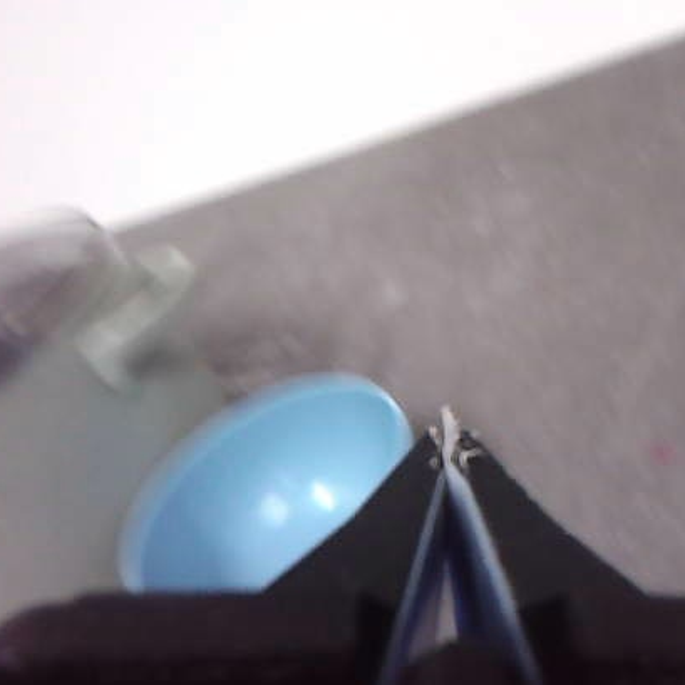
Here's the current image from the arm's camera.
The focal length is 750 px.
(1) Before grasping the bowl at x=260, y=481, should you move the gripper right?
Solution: no
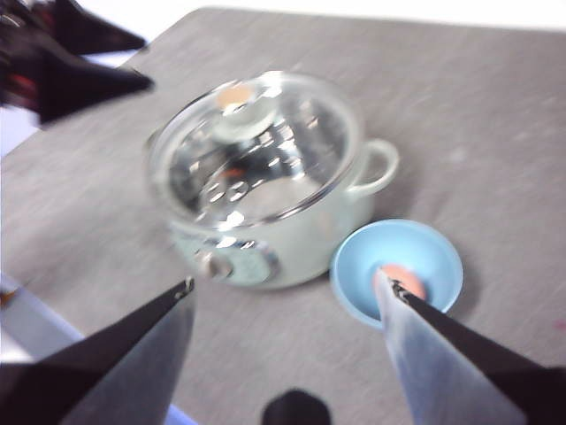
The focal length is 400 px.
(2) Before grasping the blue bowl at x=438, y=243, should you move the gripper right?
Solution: yes
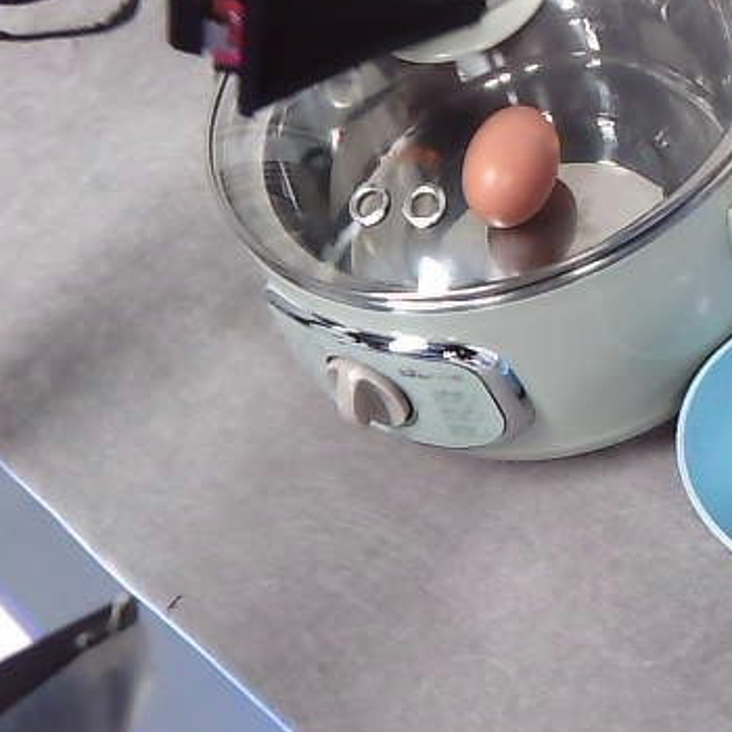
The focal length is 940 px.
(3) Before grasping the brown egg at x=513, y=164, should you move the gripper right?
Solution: yes
